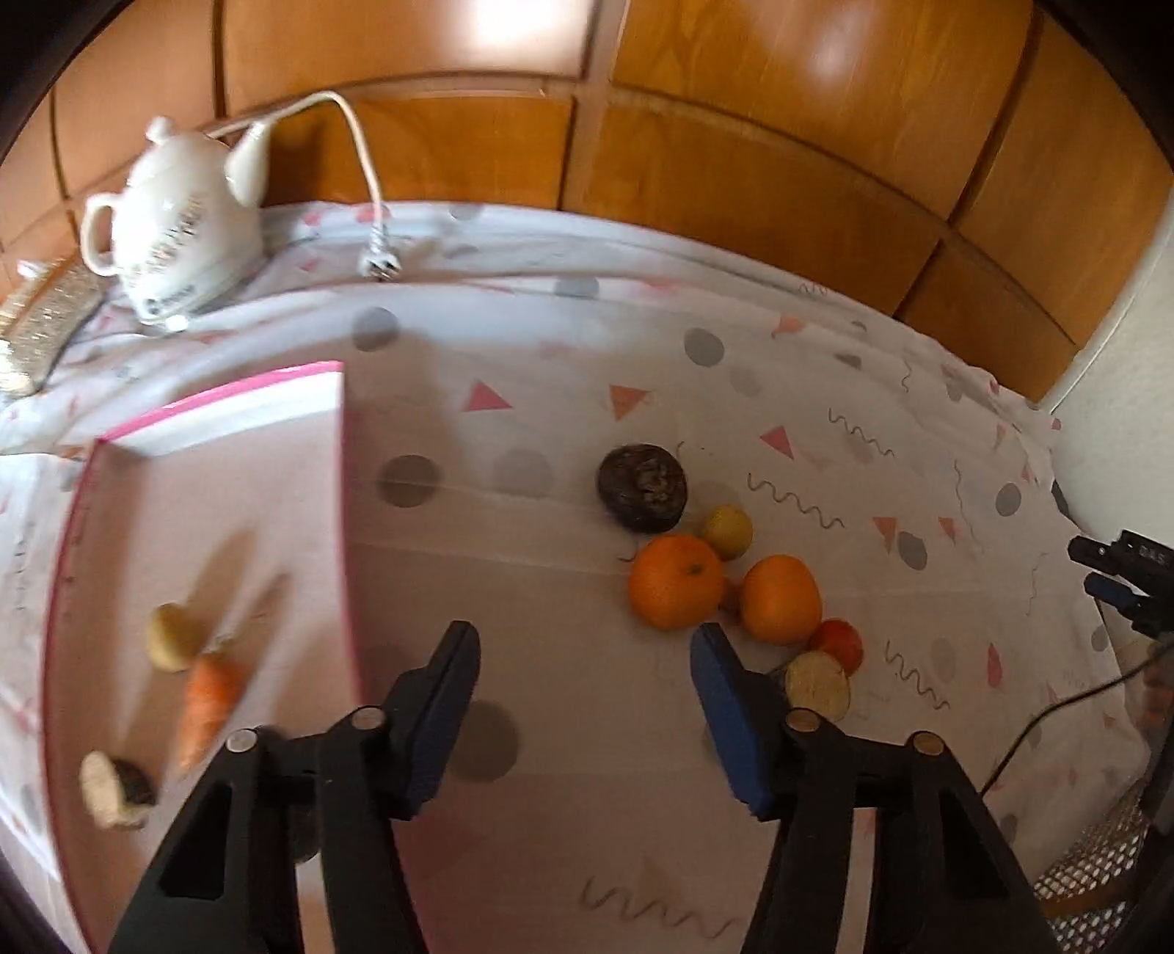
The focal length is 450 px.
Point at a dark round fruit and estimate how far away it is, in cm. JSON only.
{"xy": [642, 487], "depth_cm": 20.0}
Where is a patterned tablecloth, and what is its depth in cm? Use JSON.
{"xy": [587, 410], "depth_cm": 24.8}
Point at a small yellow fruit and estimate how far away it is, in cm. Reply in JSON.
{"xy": [728, 531], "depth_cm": 20.1}
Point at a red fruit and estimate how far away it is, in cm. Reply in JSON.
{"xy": [841, 641], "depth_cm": 17.3}
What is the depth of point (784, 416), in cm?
28.5
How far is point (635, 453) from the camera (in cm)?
21.0
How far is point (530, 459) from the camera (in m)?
0.222
